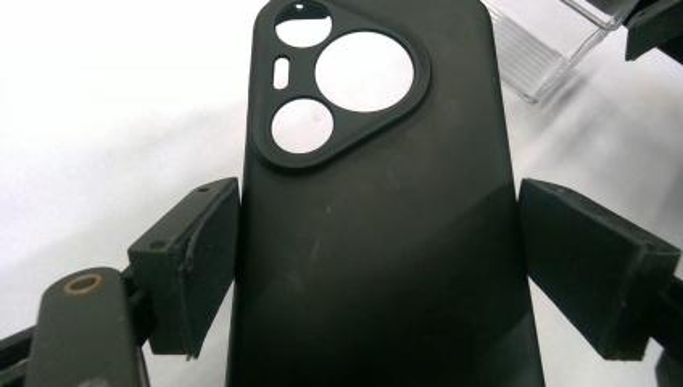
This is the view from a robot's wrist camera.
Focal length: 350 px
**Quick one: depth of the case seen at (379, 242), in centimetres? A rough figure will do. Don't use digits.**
eight centimetres

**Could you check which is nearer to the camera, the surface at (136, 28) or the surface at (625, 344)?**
the surface at (625, 344)

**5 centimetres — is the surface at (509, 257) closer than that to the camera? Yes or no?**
no

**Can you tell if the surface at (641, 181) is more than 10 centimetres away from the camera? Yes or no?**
yes

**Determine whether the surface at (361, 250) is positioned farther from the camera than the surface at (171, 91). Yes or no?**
no

